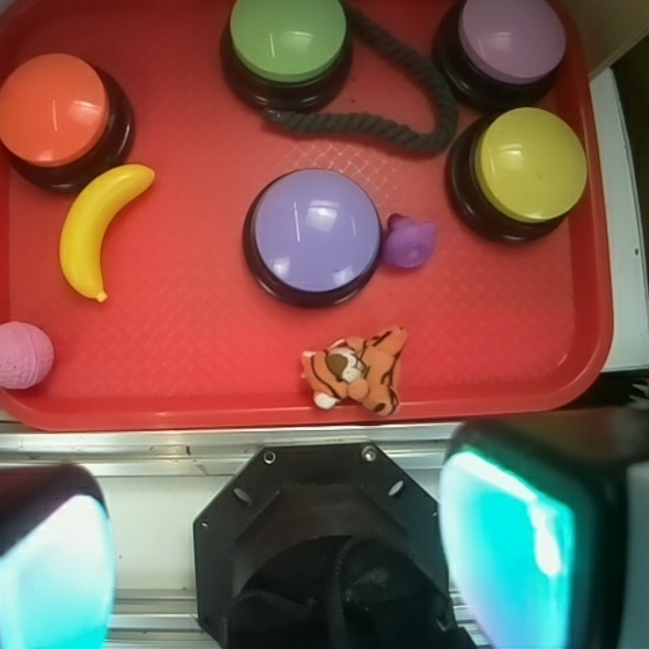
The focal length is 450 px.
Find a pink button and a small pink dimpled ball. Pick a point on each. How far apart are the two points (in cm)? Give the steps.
Pink button: at (509, 45), depth ≈ 26.4 cm
Small pink dimpled ball: at (18, 354), depth ≈ 25.7 cm
Difference across the image ≈ 35.5 cm
Depth difference = 26.4 − 25.7 = 0.7 cm
Distance = √(difference across the image² + depth difference²) = √(35.5² + 0.7²) = 35.5 cm
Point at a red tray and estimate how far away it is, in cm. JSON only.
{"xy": [183, 387], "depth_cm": 28.8}
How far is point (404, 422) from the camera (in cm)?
28.6
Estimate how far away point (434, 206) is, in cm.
29.8
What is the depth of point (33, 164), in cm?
26.6
